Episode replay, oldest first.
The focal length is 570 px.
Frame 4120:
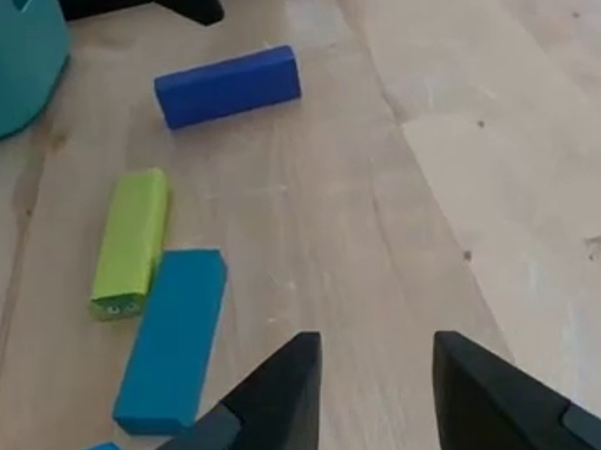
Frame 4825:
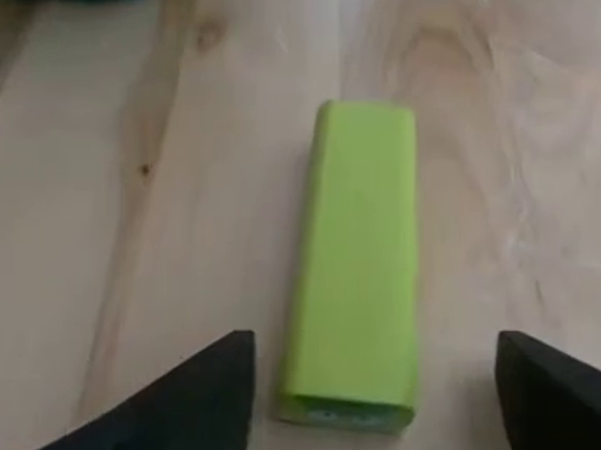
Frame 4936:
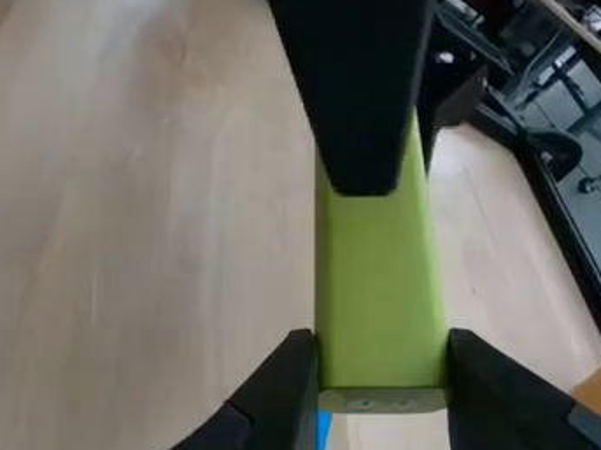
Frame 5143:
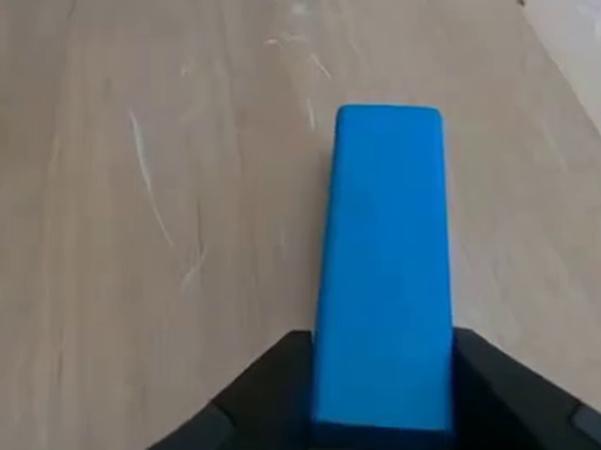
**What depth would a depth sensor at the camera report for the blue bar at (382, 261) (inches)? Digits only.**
4.1

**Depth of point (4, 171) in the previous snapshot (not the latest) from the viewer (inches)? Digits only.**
9.2

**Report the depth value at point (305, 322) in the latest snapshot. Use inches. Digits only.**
4.3

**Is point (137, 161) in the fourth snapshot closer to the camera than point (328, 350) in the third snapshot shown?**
no

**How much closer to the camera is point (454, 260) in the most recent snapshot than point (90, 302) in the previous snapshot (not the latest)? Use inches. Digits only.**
4.0

